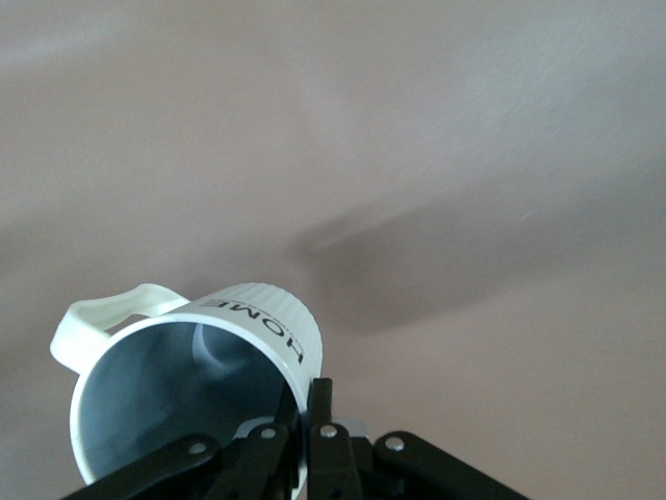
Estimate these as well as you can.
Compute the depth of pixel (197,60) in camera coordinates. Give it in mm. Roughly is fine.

295 mm

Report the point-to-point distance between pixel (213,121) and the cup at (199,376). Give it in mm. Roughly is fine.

190 mm

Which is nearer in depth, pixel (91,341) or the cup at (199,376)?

pixel (91,341)

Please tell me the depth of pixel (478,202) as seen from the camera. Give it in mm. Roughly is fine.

290 mm

